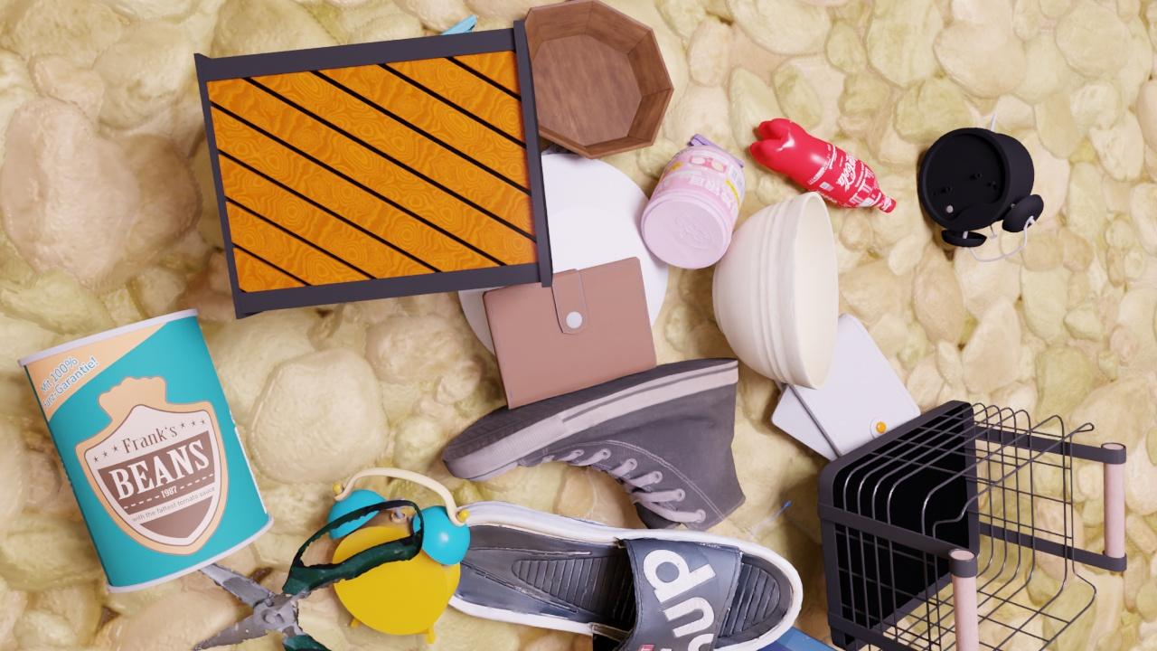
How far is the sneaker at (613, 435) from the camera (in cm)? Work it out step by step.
Edge pixels: (442, 458), (731, 443)
Real size across the view ≈ 21.5 cm
Size in the image = √((731 − 442)² + (458 − 443)²) = 289 px
Focal length ≈ 830 px
Depth = focal length × real size / size in the image = 830 × 21.5 / 289 = 61.7 cm
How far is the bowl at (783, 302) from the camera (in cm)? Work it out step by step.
Edge pixels: (806, 192), (806, 388)
Real size across the view ≈ 15.3 cm
Size in the image = 388 − 192 = 196 px
Depth = focal length × real size / size in the image = 830 × 15.3 / 196 = 64.8 cm
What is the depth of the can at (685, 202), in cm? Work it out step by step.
Edge pixels: (724, 150), (667, 264)
Real size across the view ≈ 9.7 cm
Size in the image = √((724 − 667)² + (264 − 150)²) = 127 px
Depth = focal length × real size / size in the image = 830 × 9.7 / 127 = 63.4 cm
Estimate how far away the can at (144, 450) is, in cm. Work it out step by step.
Edge pixels: (105, 331), (192, 570)
Real size across the view ≈ 15.7 cm
Size in the image = √((192 − 105)² + (570 − 331)²) = 254 px
Depth = focal length × real size / size in the image = 830 × 15.7 / 254 = 51.3 cm
